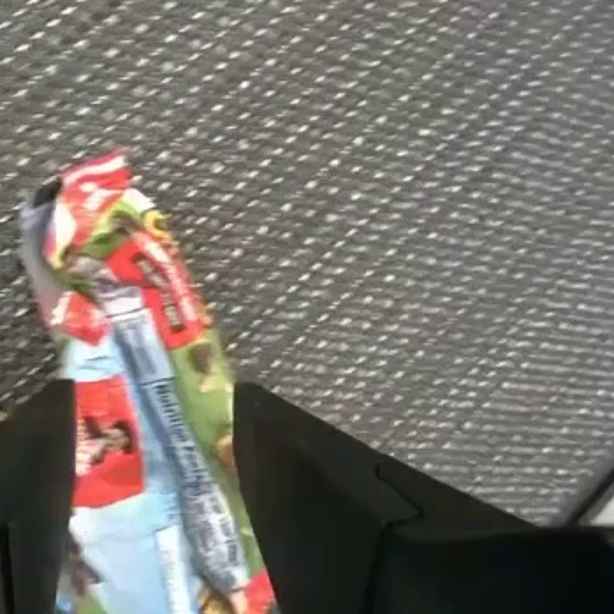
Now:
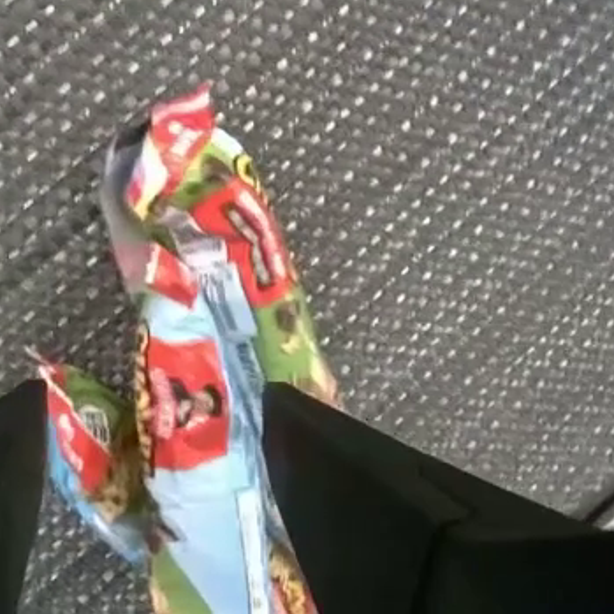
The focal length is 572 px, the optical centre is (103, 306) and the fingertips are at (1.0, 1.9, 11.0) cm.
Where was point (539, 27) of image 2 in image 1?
[421, 99]
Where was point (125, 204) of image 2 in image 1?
[44, 256]
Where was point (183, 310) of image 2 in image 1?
[91, 350]
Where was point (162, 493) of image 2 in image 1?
[83, 532]
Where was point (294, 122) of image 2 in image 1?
[206, 182]
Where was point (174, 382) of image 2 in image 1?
[88, 421]
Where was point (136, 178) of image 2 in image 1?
[50, 232]
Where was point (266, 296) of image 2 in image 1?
[179, 339]
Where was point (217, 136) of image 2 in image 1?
[128, 193]
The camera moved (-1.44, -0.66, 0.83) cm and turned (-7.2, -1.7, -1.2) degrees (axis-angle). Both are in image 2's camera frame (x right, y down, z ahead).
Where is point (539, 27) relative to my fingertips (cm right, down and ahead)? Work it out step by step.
Match in image 1: (421, 99)
Lens distortion: small
Without the rotation = (421, 99) rotated by (7.2, 1.7, 1.2) degrees = (468, 16)
Parallax in x = 468 − 539 = -71 px
Pixels from centre = 468 − 103 = 365 px
Depth = (focal length × move right − pixels from centre × move ahead) ÷ parallax = (572 × (-1.44) − 365 × 0.83) ÷ (-71) = (-823.68 − 302.95) ÷ (-71) = -1126.63 ÷ (-71) = 15.9 cm
Right of the camera ≈ 12.3 cm
Down from the camera ≈ -7.9 cm
Offset = (right, down, depth) − fingertips = (12.3, -7.9, 15.9) − (1.0, 1.9, 11.0) = (11.3, -9.8, 4.9) cm
Is that point where the fingertips would close? no
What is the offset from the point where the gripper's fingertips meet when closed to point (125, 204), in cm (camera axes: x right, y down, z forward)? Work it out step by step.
Match in image 1: (44, 256)
Lens distortion: small
Without the rotation = (44, 256) rotated by (7.2, 1.7, 1.2) degrees = (62, 182)
Parallax in x = 62 − 125 = -63 px
Pixels from centre = 62 − 103 = -41 px
Depth = (focal length × move right − pixels from centre × move ahead) ÷ parallax = (572 × (-1.44) − (-41) × 0.83) ÷ (-63) = (-823.68 − (-34.03)) ÷ (-63) = -789.65 ÷ (-63) = 12.5 cm
Right of the camera = (x − centre x) × depth ÷ focal length = (125 − 103) × 12.5 ÷ 572 = 0.5 cm
Down from the camera = (y − centre y) × depth ÷ focal length = (204 − 306) × 12.5 ÷ 572 = -2.2 cm
Offset = (right, down, depth) − fingertips = (0.5, -2.2, 12.5) − (1.0, 1.9, 11.0) = (-0.5, -4.1, 1.5) cm
Is that point where the fingertips would close? no
